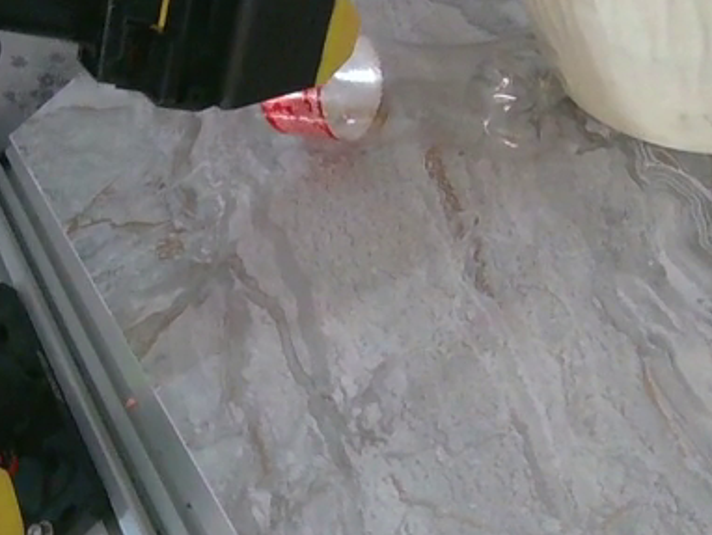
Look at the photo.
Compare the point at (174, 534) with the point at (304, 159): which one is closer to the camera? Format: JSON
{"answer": "point at (174, 534)"}
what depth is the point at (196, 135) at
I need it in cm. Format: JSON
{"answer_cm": 50.0}
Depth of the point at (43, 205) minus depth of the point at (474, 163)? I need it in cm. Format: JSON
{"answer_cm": 14.2}
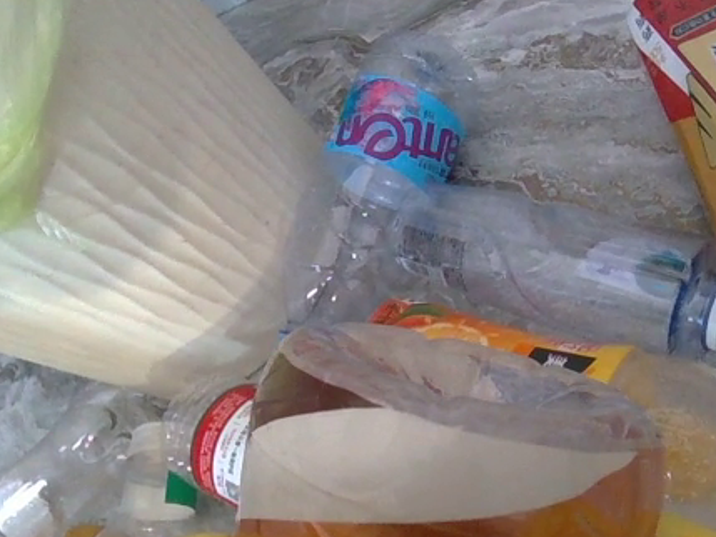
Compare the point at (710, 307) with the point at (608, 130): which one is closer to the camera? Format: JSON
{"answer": "point at (710, 307)"}
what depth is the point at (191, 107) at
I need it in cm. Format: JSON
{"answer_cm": 32.3}
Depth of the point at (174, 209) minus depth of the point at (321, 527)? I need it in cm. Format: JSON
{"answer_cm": 25.4}
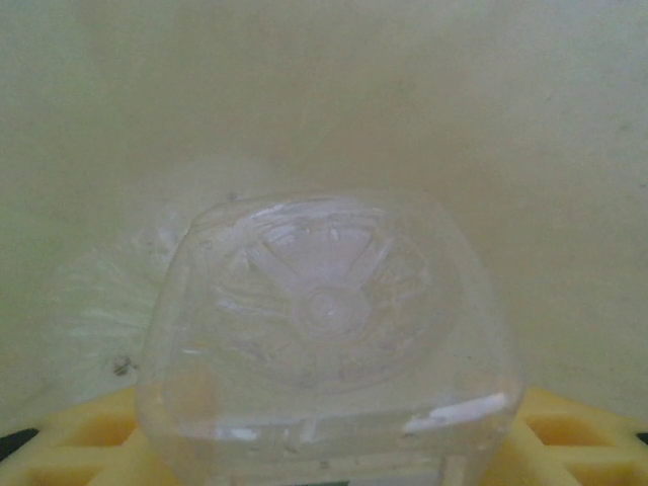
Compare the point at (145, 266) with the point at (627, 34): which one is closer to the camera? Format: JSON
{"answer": "point at (145, 266)"}
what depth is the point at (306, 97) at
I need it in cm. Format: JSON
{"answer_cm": 25.7}
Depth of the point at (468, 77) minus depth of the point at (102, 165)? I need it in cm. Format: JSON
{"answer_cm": 5.6}
